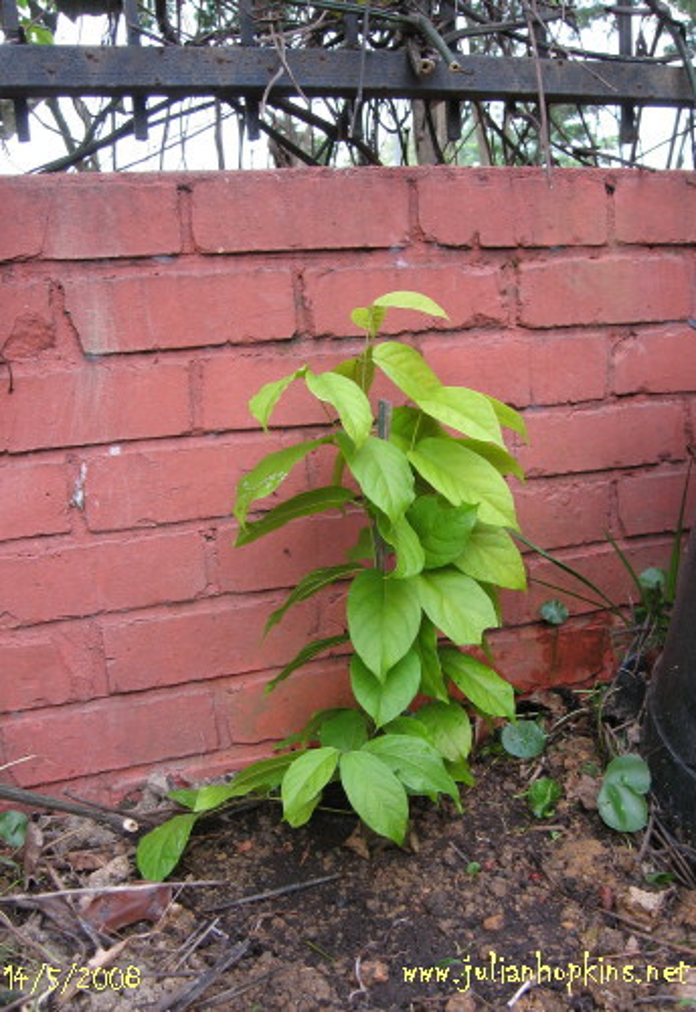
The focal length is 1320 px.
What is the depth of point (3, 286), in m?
1.242
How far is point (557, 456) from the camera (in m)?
1.418
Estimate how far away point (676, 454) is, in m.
1.466
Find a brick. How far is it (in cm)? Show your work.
Position in the image: (181, 308)
Edge pixels: (71, 314), (294, 304)
Apparent span = √((294 - 71)² + (314 - 304)²) = 223 px
Real span ≈ 21.6 cm
Depth = focal length · real span / apparent span = 1320 · 21.6 / 223 = 127.9 cm
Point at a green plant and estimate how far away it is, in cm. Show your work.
Position in the image: (385, 587)
Edge pixels: (353, 806), (438, 308)
Apparent span = √((438 - 353)² + (806 - 308)²) = 505 px
Real span ≈ 44.6 cm
Depth = focal length · real span / apparent span = 1320 · 44.6 / 505 = 116.6 cm
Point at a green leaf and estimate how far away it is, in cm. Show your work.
Position in the image: (294, 511)
Edge pixels: (235, 541), (349, 488)
Apparent span = √((349 - 235)² + (541 - 488)²) = 126 px
Real span ≈ 11.5 cm
Depth = focal length · real span / apparent span = 1320 · 11.5 / 126 = 120.5 cm
